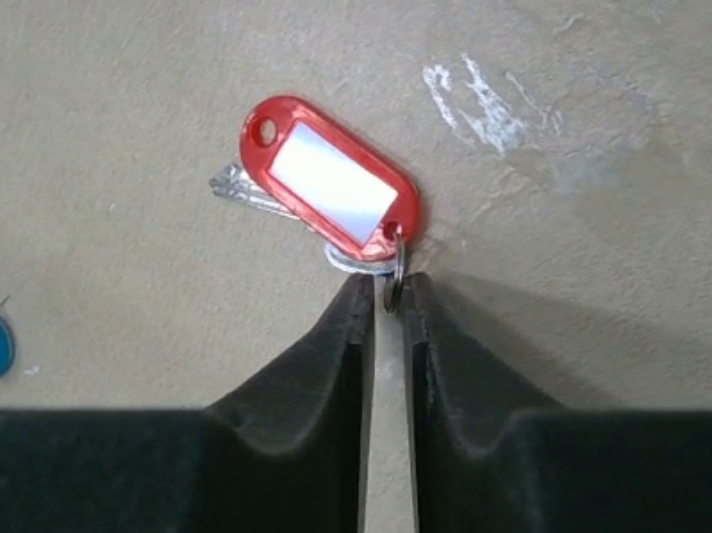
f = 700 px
1. Depth ordering question: the spot at pixel (438, 344) in front of the spot at pixel (614, 407) relative to the camera?
Yep
2. The spot at pixel (657, 50) is how far from the spot at pixel (438, 344)? In inches, please. Round it. Write numbers in words.
Three inches
3. So how far away from us is the spot at pixel (657, 50) in this picture? In inches, please. Round it. Write numbers in words.
Five inches
4. Which is the closer of the two, the spot at pixel (99, 147) or the spot at pixel (695, 382)?
The spot at pixel (695, 382)
